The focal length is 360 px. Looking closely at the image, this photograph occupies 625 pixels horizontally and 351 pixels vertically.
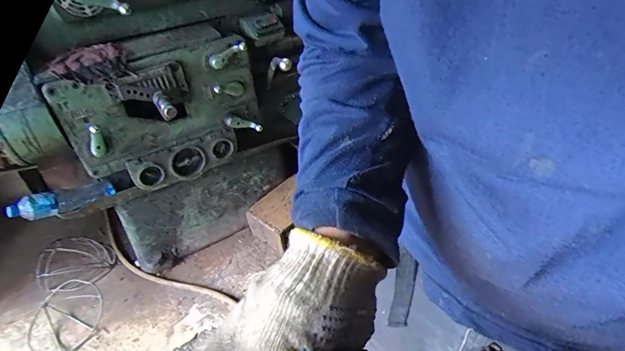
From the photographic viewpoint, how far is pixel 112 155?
3.348ft

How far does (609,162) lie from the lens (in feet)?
0.500

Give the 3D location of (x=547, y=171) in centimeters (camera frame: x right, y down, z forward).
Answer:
(11.1, -0.2, 17.0)

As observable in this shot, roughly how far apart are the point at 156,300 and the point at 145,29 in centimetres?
88.7

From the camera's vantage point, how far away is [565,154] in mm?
163

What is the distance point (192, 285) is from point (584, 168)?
1.311m

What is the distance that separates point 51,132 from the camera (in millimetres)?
890

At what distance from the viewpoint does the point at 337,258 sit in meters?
0.215

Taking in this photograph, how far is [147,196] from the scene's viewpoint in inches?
48.30

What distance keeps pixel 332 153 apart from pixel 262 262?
1163 mm

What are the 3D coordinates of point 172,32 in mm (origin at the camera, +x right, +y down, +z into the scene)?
(-391, -400, 1005)

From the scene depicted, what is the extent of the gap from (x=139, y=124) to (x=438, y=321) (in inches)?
36.16

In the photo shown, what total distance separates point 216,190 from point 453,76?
1.267 metres

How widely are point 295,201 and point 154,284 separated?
1.267 meters

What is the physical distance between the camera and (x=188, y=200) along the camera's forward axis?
1.325 meters

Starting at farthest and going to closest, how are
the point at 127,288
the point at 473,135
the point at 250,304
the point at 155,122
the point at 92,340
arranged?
the point at 127,288
the point at 92,340
the point at 155,122
the point at 250,304
the point at 473,135

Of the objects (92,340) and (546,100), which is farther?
(92,340)

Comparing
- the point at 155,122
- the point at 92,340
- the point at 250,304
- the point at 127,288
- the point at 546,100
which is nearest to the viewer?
the point at 546,100

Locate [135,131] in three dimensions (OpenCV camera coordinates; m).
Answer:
(-0.501, -0.124, 1.019)

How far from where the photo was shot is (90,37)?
35.53 inches

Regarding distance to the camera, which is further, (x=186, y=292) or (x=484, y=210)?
(x=186, y=292)

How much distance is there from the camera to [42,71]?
838 mm

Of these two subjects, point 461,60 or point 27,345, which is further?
point 27,345
